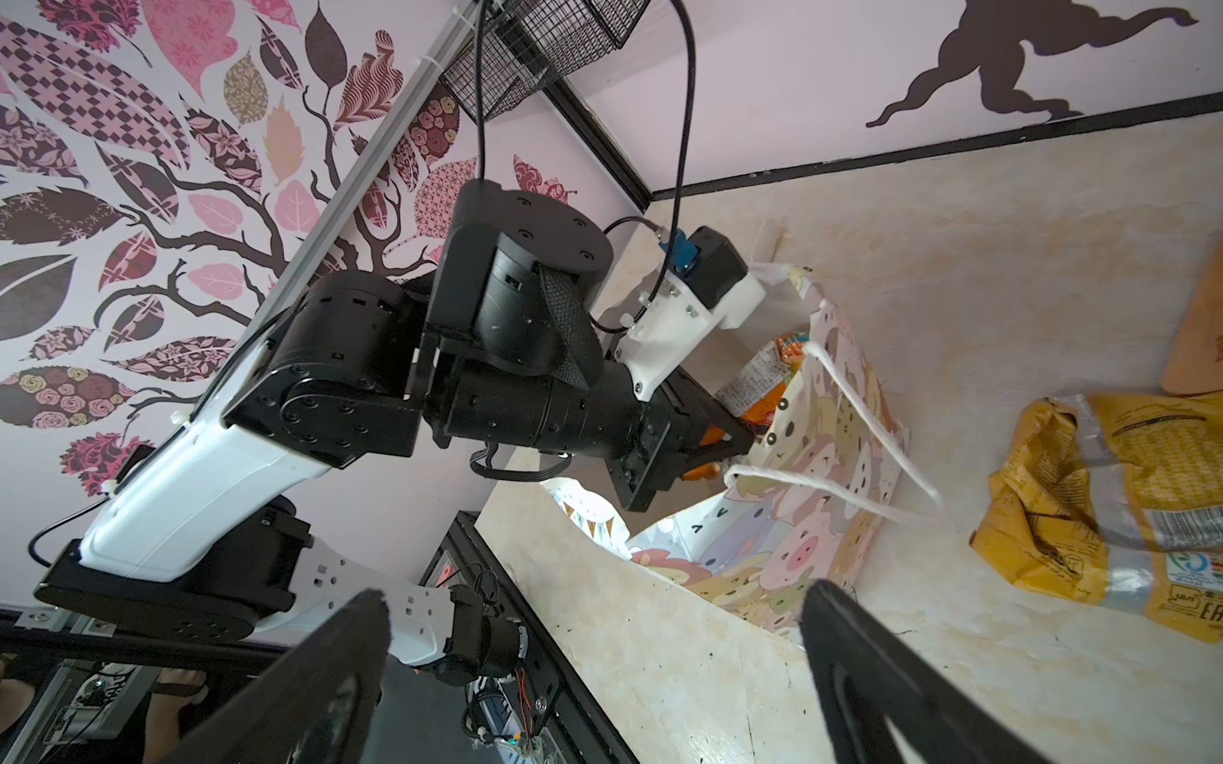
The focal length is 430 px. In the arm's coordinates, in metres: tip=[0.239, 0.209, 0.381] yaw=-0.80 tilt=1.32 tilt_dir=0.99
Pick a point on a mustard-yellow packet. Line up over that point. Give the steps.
Mustard-yellow packet: pixel (1102, 526)
Spot straight below the gripper: (929, 738)
Gap right in the image ≈ 0.147 m
Gap up in the image ≈ 0.087 m
Image right, in the arm's axes = (cos(yaw), sin(yaw)) = (cos(-0.80), sin(-0.80)) = (0.697, -0.717)
Image up, in the arm's axes = (-sin(yaw), cos(yaw)) = (0.717, 0.697)
Move = gap right * image right + gap up * image up = 0.147 * (0.697, -0.717) + 0.087 * (0.717, 0.697) = (0.165, -0.045) m
New position = tip + move = (0.239, 0.209) + (0.165, -0.045) = (0.404, 0.164) m
Length of the move = sqrt(0.165^2 + (-0.045)^2) = 0.171 m
Lined up before the move (within 0.02 m)? 0.171 >= 0.02, so no
